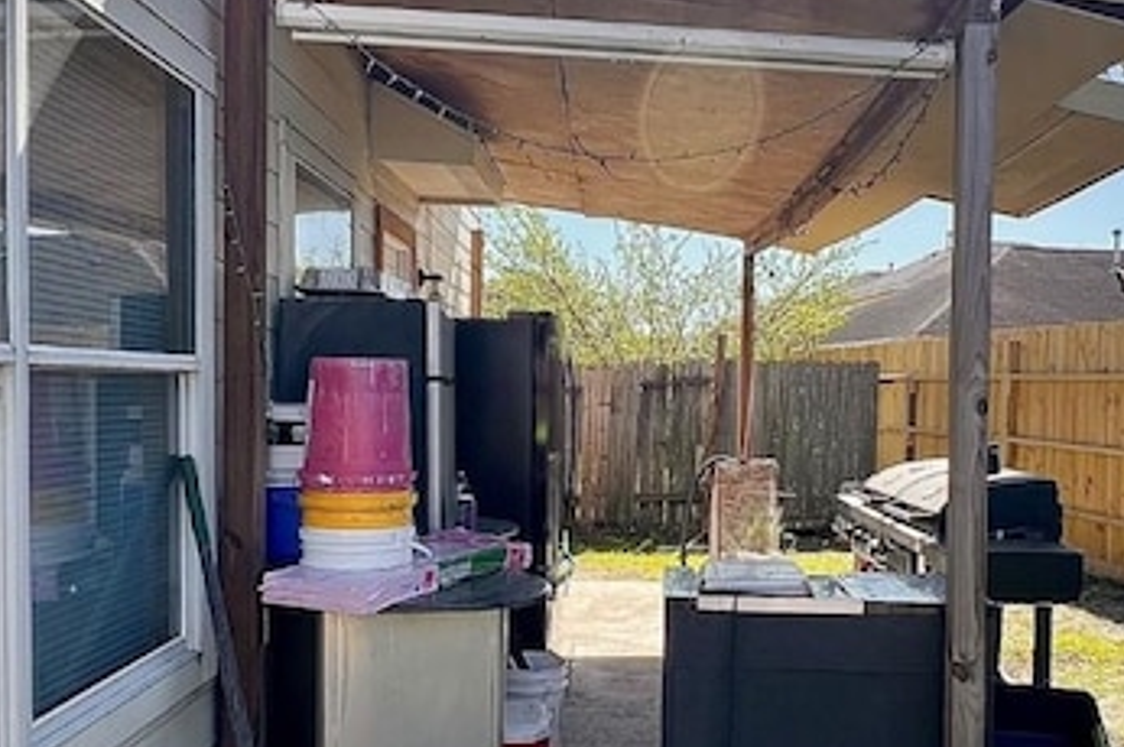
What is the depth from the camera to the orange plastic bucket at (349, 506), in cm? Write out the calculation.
Opposite edges: (299, 508), (414, 508)
True size across the line of sight ≈ 32.8 cm
Size in the image = 414 - 299 = 115 px
Focal length ≈ 1170 px
Depth = focal length * true size / size in the image = 1170 * 32.8 / 115 = 333.7 cm
